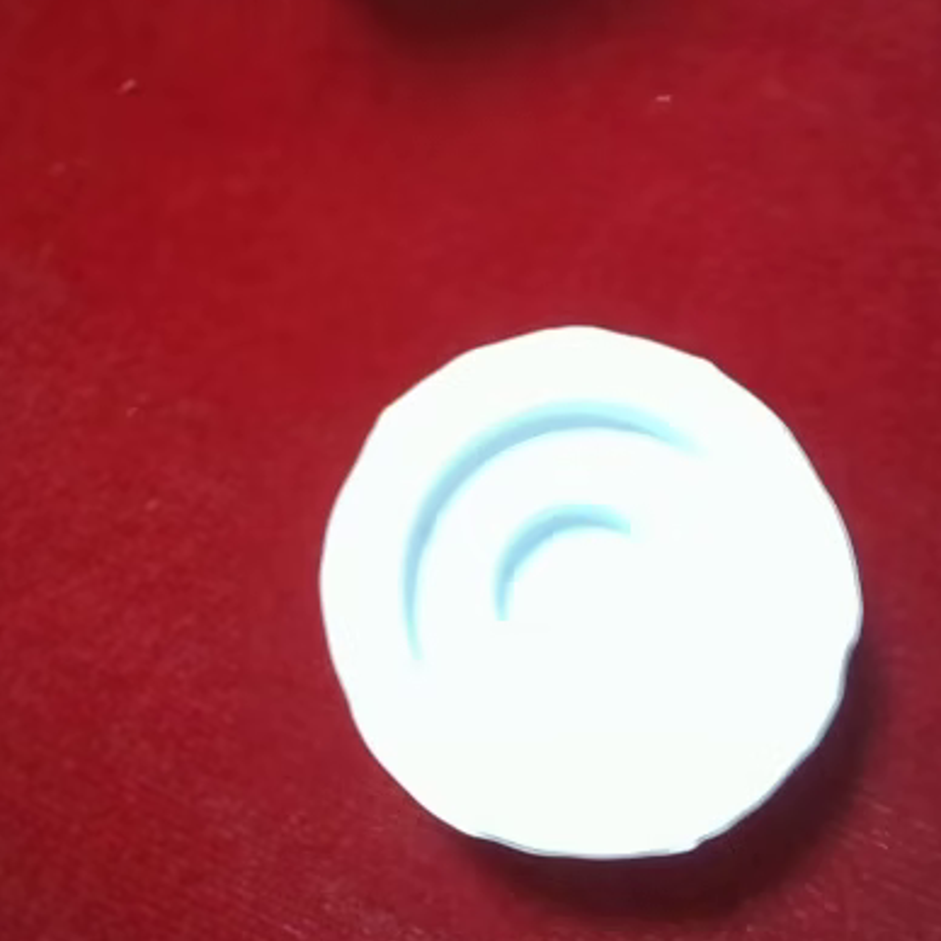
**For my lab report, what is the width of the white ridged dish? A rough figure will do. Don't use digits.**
ten centimetres

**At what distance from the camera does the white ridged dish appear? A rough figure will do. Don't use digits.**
thirty centimetres

